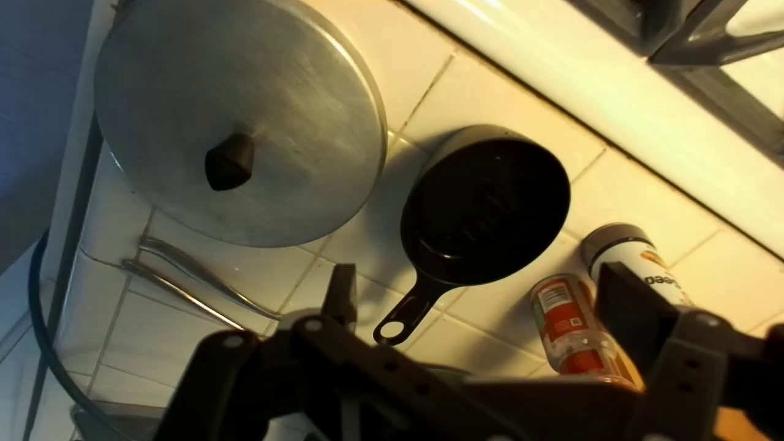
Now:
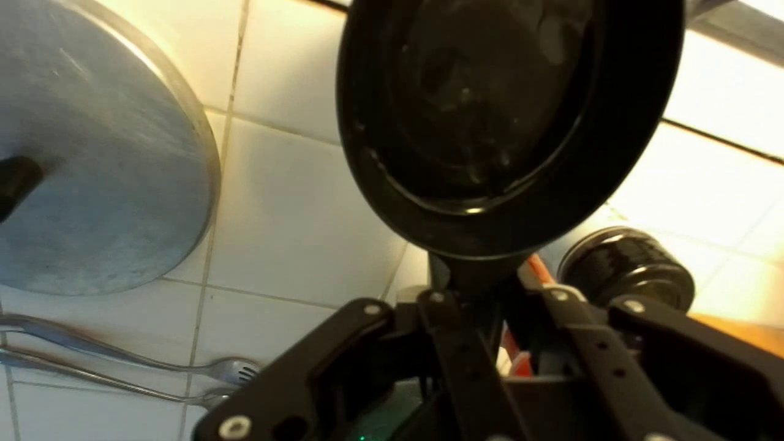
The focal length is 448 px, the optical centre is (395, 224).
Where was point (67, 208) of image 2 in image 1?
[258, 179]
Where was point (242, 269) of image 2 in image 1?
[352, 250]
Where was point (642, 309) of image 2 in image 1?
on the gripper
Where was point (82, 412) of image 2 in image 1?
[172, 327]
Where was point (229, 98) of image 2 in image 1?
[403, 124]
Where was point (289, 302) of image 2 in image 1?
[377, 284]
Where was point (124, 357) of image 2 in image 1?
[229, 293]
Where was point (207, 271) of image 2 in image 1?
[325, 245]
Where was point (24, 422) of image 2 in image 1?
[121, 323]
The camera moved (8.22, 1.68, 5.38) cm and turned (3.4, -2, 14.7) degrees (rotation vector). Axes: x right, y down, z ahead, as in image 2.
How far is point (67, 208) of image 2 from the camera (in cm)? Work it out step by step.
In image 1: (258, 179)
Lens distortion: small
Corrected for the turn = (258, 179) rotated by (-3.4, 2, -14.7) degrees = (272, 240)
Parallax in x = 272 − 67 = 205 px
Pixels from centre = 272 − 395 = -123 px
Depth = (focal length × move right − pixels from centre × move ahead) / parallax = (448 × 8.22 − (-123) × 5.38) / 205 = (3682.56 − (-661.74)) / 205 = 4344.3 / 205 = 21.2 cm
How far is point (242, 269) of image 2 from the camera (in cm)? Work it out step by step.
In image 1: (352, 250)
Lens distortion: small
Corrected for the turn = (352, 250) rotated by (-3.4, 2, -14.7) degrees = (379, 285)
Parallax in x = 379 − 242 = 137 px
Pixels from centre = 379 − 395 = -16 px
Depth = (focal length × move right − pixels from centre × move ahead) / parallax = (448 × 8.22 − (-16) × 5.38) / 137 = (3682.56 − (-86.08)) / 137 = 3768.64 / 137 = 27.5 cm
